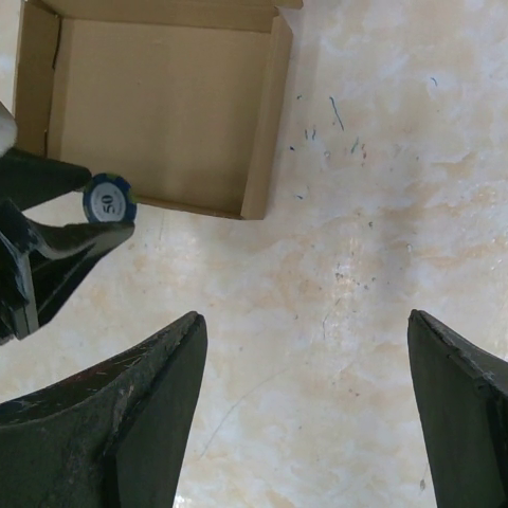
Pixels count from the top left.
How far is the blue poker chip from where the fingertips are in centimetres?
19.4 centimetres
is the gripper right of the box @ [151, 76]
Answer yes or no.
yes
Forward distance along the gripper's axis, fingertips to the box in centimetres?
24.5 centimetres
